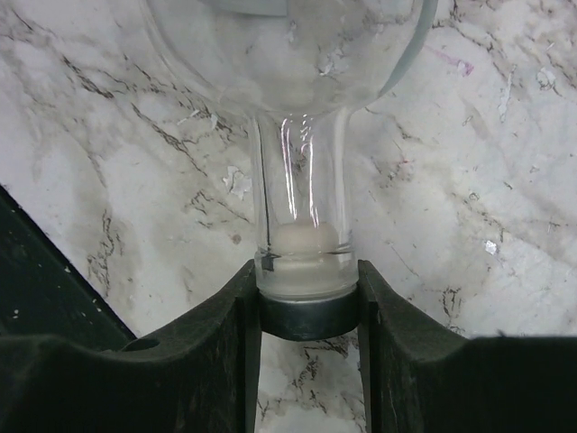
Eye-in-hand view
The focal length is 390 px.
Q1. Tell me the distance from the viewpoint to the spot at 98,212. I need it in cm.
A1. around 19.5 centimeters

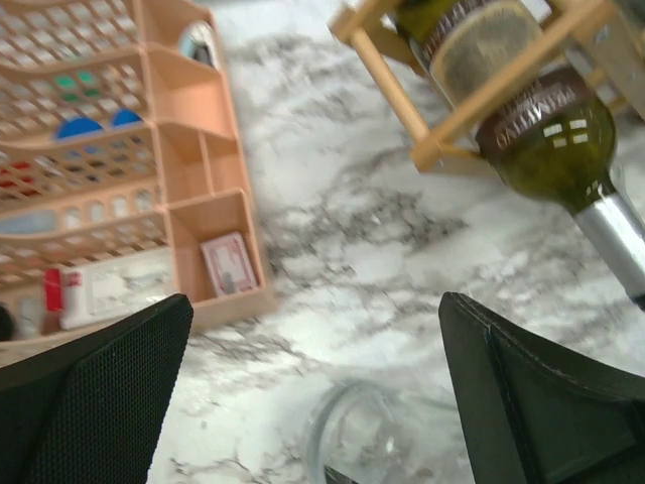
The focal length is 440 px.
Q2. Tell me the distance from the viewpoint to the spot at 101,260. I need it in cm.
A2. around 39.3 centimeters

